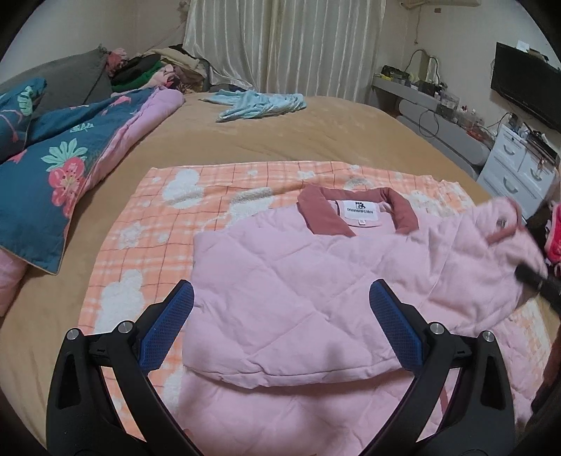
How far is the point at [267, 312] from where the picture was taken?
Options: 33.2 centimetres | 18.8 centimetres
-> 18.8 centimetres
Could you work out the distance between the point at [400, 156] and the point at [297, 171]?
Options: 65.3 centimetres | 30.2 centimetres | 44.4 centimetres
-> 44.4 centimetres
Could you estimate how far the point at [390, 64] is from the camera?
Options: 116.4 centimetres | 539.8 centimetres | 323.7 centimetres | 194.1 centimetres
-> 194.1 centimetres
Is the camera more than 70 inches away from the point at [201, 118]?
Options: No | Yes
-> No
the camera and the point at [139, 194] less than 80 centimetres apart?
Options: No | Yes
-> Yes
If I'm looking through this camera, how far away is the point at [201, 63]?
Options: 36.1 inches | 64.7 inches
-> 64.7 inches
